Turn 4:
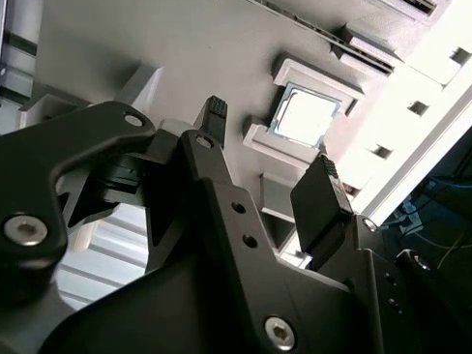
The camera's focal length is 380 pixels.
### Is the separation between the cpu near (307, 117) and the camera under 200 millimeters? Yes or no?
No.

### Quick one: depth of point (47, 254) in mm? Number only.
63

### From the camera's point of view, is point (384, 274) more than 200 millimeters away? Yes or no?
No.

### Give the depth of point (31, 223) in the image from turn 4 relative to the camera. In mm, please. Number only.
66

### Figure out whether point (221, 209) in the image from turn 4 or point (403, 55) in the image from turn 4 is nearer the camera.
point (221, 209) in the image from turn 4

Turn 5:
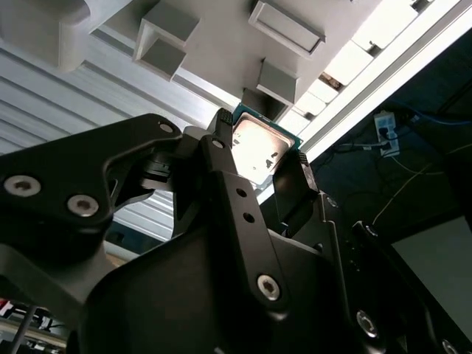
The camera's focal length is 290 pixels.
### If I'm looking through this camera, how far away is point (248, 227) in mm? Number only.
81

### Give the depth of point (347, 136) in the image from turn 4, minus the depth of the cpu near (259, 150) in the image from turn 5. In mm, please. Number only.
115

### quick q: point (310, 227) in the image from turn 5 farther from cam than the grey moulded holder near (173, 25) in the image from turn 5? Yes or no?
No.

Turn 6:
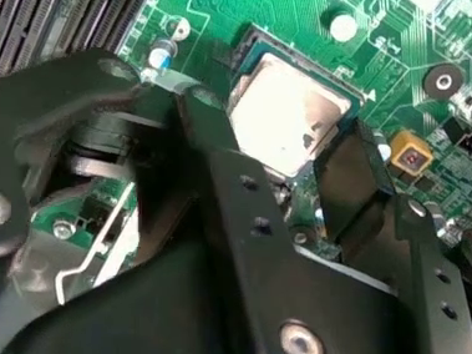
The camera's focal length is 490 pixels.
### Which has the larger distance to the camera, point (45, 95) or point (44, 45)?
point (44, 45)

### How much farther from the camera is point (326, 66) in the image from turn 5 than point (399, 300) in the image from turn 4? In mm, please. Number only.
151

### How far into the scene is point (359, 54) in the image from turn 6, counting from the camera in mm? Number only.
144

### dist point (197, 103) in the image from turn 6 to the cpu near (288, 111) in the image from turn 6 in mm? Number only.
44

